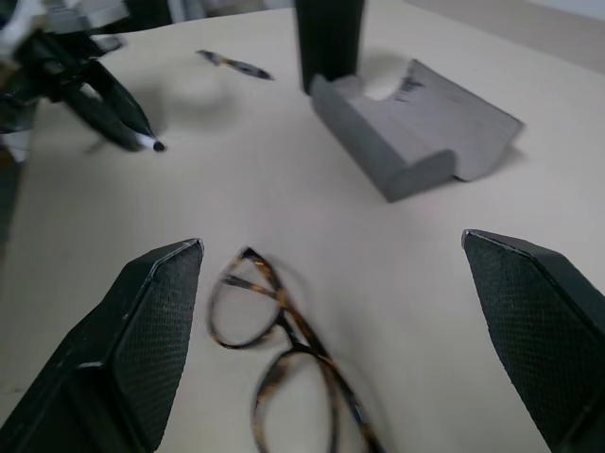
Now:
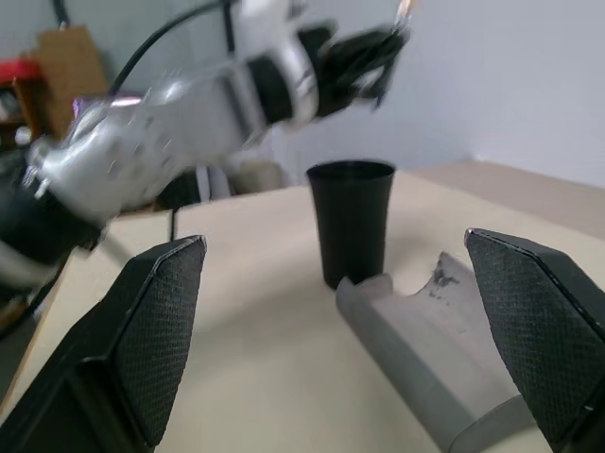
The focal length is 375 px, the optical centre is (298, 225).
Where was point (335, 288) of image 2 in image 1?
[309, 87]
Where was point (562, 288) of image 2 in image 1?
on the gripper
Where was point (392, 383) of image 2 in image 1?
[352, 156]
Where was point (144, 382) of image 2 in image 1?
on the gripper
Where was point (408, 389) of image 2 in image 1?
[363, 156]
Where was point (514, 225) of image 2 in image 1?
[490, 48]
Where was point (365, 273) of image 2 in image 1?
[339, 76]
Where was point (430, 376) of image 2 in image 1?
[381, 140]
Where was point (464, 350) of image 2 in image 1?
[416, 136]
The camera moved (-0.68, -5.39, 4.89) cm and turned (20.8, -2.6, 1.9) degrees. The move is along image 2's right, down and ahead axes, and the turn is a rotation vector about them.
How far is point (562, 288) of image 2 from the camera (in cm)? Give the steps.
Match in image 1: it moves with the camera, so can't triangulate
Estimated depth ≈ 6.6 cm
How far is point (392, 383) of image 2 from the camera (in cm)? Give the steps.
Match in image 1: (352, 156)
Lens distortion: small
Without the rotation = (352, 156) rotated by (-20.8, 2.6, -1.9) degrees = (370, 292)
Shift in y = 292 - 383 = -91 px
Pixels from centre = 292 - 225 = 67 px
Depth = (focal length × move down - pixels from centre × move ahead) / shift = (375 × (-5.39) - 67 × 4.89) / (-91) = (-2021.25 - 327.63) / (-91) = -2348.88 / (-91) = 25.8 cm
